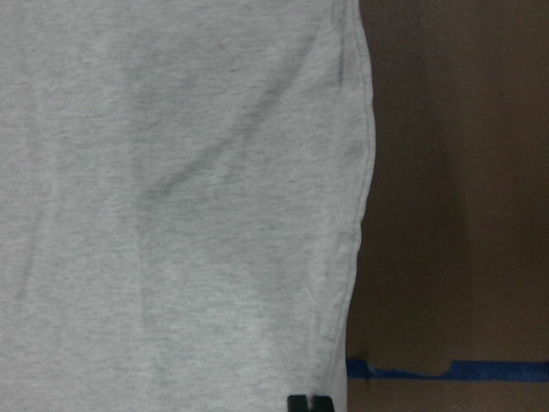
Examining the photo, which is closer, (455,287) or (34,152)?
(455,287)

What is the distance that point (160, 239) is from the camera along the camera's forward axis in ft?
0.709

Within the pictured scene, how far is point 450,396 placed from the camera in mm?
198

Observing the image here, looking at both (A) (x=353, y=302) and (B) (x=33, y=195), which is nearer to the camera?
(A) (x=353, y=302)

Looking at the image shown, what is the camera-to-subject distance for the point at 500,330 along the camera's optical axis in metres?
0.196

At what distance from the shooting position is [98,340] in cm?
21.9

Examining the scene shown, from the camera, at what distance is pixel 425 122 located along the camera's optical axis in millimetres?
202

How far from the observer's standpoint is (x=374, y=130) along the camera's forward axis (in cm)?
19.5

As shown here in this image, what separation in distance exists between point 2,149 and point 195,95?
0.118 m

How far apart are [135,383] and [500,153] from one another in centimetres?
22.6

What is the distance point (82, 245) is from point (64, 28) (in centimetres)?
12.3

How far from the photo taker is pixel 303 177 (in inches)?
8.14

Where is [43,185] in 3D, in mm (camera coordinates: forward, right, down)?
(224, -132, -11)

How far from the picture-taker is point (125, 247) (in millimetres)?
218

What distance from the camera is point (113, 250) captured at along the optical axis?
0.219m

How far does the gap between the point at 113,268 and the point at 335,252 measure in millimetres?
122

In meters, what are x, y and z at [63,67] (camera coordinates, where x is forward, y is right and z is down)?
(0.224, -0.120, -0.078)

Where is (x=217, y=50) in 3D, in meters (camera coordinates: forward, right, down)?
(0.214, -0.031, -0.083)

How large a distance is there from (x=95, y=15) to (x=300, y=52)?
118 millimetres
